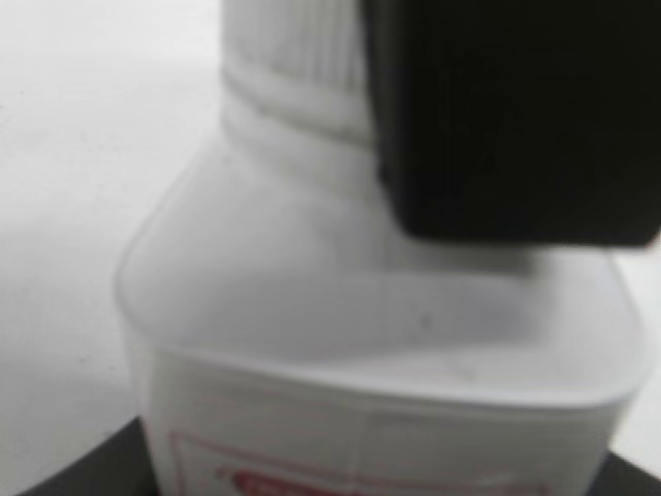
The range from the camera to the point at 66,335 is 15.8 cm.
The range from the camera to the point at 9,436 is 13.1 cm.
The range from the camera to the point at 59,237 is 19.2 cm.
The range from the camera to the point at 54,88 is 28.8 cm.
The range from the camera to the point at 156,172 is 23.1 cm.
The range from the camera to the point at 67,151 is 23.9 cm.
